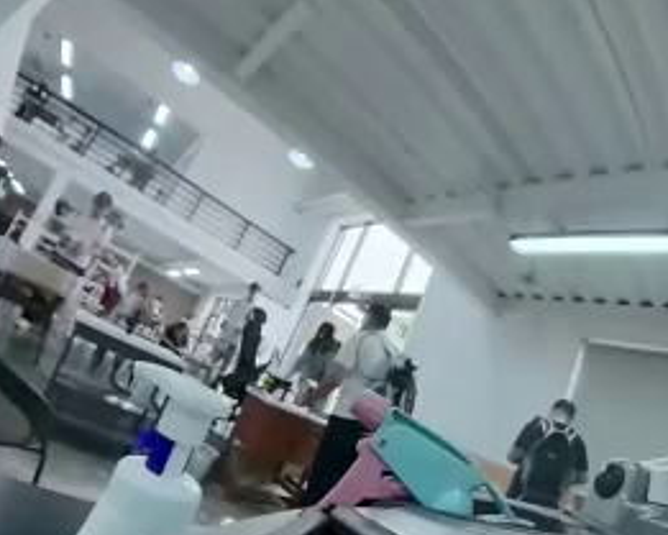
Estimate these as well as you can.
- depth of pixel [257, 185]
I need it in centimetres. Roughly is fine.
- It's about 489 centimetres away.
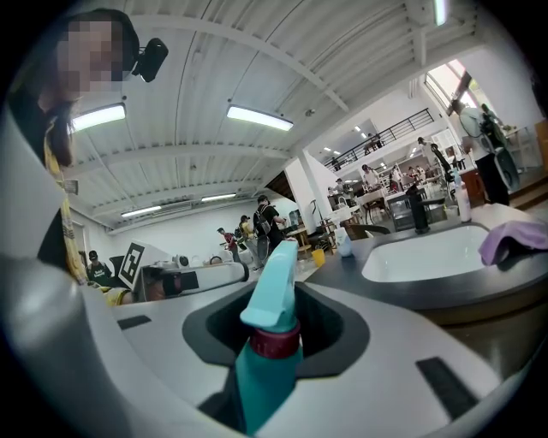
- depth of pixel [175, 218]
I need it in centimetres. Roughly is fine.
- It's about 385 centimetres away.
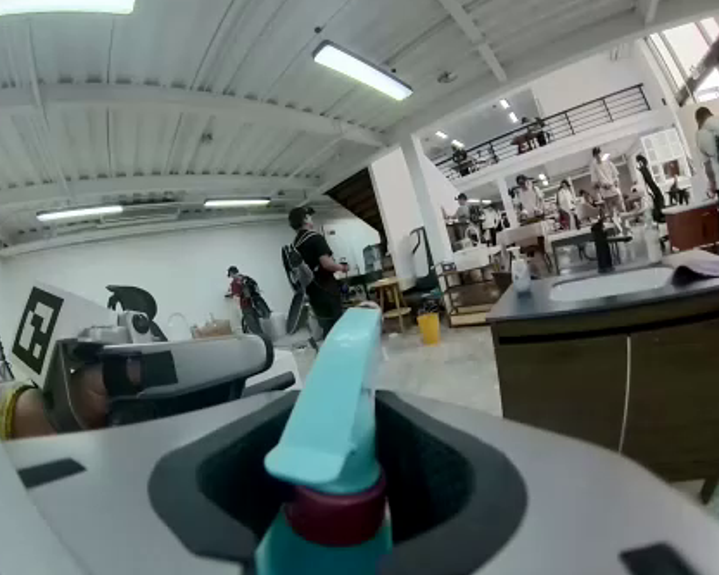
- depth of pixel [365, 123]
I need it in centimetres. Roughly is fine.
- It's about 311 centimetres away.
